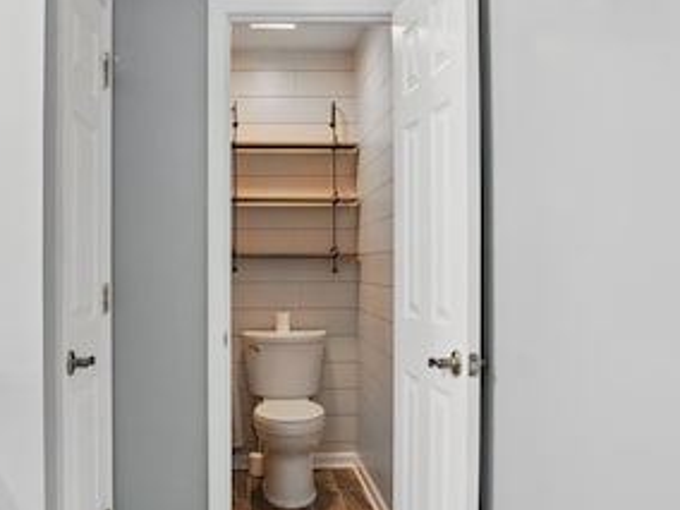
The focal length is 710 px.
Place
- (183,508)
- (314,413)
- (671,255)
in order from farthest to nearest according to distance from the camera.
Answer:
(314,413)
(183,508)
(671,255)

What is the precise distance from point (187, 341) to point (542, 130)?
147 cm

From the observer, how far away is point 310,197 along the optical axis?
4.28 m

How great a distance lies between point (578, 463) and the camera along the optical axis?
1.47m

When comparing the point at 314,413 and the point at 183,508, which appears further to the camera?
the point at 314,413

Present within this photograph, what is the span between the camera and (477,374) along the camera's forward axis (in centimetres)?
194

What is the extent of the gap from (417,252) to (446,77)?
0.55 m

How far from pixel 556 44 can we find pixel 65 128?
4.05 feet

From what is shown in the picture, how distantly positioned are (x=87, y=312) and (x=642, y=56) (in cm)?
163

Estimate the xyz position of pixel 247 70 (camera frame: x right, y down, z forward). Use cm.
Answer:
(-58, -112, 432)

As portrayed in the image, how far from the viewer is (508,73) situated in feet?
6.09

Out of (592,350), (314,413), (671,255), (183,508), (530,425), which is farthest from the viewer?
(314,413)

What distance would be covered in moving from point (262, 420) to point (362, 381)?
0.92 metres

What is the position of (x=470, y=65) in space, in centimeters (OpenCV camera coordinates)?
(33, -50, 193)

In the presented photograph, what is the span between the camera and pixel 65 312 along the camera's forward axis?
1873mm

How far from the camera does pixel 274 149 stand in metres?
4.26

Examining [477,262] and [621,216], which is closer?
[621,216]

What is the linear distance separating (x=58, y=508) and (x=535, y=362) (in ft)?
4.15

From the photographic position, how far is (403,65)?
8.13ft

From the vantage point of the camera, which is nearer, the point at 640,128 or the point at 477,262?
the point at 640,128

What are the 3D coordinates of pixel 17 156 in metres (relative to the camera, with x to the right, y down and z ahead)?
(-0.80, -0.24, 1.70)

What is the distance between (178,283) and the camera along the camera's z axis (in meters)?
2.56

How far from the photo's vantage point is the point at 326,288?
4.40m
